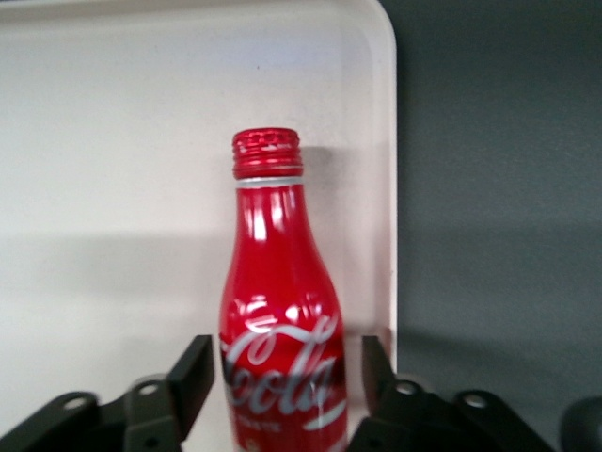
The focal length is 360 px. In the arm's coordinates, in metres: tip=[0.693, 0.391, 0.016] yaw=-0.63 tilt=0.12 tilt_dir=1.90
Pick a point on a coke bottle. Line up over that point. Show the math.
Coke bottle: at (282, 311)
Where the gripper would land: (282, 351)
Gap right in the image ≈ 0.004 m
Gap up in the image ≈ 0.022 m
Image right, in the arm's axes = (cos(yaw), sin(yaw)) = (cos(-0.63), sin(-0.63)) = (0.808, -0.589)
Image up, in the arm's axes = (-sin(yaw), cos(yaw)) = (0.589, 0.808)
Move = gap right * image right + gap up * image up = 0.004 * (0.808, -0.589) + 0.022 * (0.589, 0.808) = (0.016, 0.015) m
New position = tip + move = (0.693, 0.391) + (0.016, 0.015) = (0.709, 0.406) m
Distance to move = sqrt(0.016^2 + 0.015^2) = 0.022 m
Lined up already (within 0.02 m)? 0.022 >= 0.02, so no
